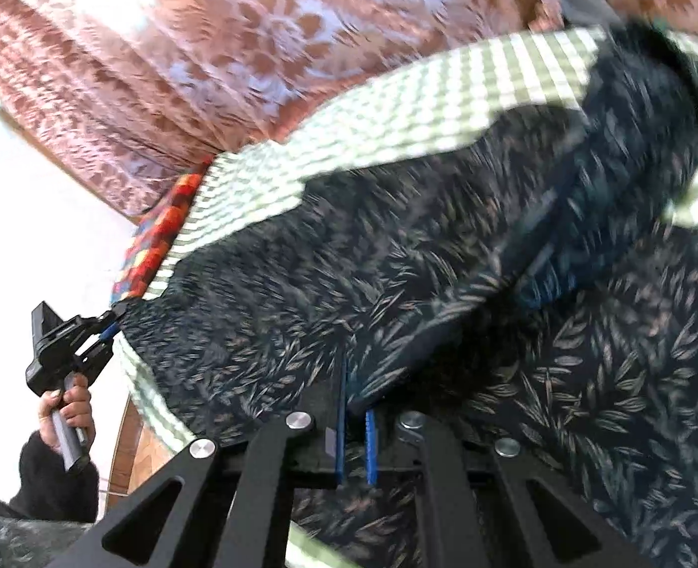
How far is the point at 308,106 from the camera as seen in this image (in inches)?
19.22

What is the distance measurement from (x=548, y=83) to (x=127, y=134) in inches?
38.80

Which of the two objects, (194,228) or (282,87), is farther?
(194,228)

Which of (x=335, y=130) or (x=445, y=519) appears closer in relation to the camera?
(x=445, y=519)

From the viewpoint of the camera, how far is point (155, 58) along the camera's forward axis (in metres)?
0.40

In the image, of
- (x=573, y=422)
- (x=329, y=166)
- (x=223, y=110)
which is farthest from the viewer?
(x=223, y=110)

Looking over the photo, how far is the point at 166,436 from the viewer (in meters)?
0.26

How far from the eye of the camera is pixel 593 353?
0.317ft

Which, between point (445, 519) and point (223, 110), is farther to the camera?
point (223, 110)

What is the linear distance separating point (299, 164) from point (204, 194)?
376 millimetres

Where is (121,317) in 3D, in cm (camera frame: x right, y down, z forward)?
(-30.6, 4.5, 33.0)

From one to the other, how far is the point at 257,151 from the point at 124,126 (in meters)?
0.52

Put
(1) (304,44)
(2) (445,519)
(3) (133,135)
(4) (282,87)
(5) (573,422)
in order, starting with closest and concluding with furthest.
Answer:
(2) (445,519)
(5) (573,422)
(1) (304,44)
(4) (282,87)
(3) (133,135)

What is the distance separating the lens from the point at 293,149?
41.8 cm

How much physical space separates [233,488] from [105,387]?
2022mm

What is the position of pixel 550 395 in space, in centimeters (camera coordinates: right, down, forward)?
(8.6, 4.8, 10.5)

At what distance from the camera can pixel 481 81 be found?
248 mm

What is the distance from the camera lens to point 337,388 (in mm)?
100

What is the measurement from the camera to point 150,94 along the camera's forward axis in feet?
1.73

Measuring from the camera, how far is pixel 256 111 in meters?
0.47

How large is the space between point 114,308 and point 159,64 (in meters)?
0.48

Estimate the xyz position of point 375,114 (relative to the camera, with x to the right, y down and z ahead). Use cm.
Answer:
(3.2, -20.3, 33.0)

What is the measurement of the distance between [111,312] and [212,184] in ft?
1.33
